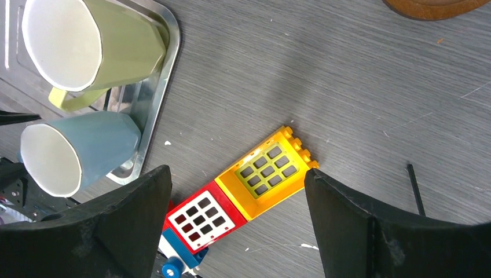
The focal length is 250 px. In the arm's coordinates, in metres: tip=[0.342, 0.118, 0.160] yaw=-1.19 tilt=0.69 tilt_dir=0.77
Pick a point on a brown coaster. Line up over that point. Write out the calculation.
Brown coaster: pixel (432, 13)
Going straight down, the gripper lands at: (276, 128)
Gap right in the image ≈ 0.129 m
Gap up in the image ≈ 0.108 m
Image right, in the arm's axes = (cos(yaw), sin(yaw)) = (cos(-1.19), sin(-1.19)) = (0.372, -0.928)
Image up, in the arm's axes = (-sin(yaw), cos(yaw)) = (0.928, 0.372)
Move = gap right × image right + gap up × image up = 0.129 × (0.372, -0.928) + 0.108 × (0.928, 0.372) = (0.148, -0.080) m
Target = tip + move = (0.342, 0.118) + (0.148, -0.080) = (0.490, 0.038) m
Distance to move = √(0.148² + (-0.080)²) = 0.168 m
Lined up already (within 0.02 m)? 0.168 ≥ 0.02, so no
